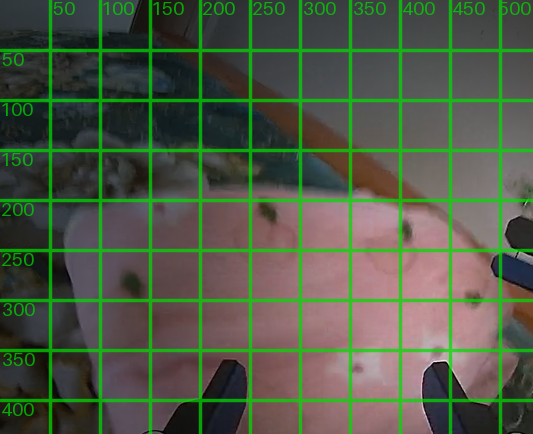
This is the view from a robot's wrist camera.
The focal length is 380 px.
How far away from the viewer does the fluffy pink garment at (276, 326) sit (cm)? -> 18.8 centimeters.
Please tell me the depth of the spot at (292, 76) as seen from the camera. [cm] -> 220.4 centimeters.
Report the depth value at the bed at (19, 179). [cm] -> 33.1 centimeters.
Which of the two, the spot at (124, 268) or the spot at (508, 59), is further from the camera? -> The spot at (508, 59).
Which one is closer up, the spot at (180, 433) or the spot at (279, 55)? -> The spot at (180, 433).
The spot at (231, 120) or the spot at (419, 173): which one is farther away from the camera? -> The spot at (419, 173).
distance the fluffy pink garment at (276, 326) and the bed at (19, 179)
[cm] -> 31.7 centimeters.
